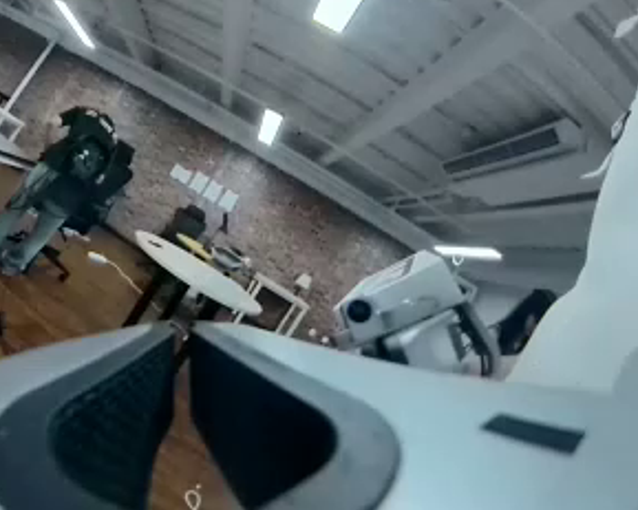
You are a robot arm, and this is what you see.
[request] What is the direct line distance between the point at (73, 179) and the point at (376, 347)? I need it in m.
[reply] The Euclidean distance from the point at (73, 179) to the point at (376, 347) measures 2.03 meters.
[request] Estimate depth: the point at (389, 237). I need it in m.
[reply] By my estimate, the point at (389, 237) is 5.46 meters from the camera.
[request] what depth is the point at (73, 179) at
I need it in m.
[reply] The camera is separated from the point at (73, 179) by 1.58 meters.
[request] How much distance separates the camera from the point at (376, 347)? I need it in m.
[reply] The distance between the lens and the point at (376, 347) is 0.27 meters.
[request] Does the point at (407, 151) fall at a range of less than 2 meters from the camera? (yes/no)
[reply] no
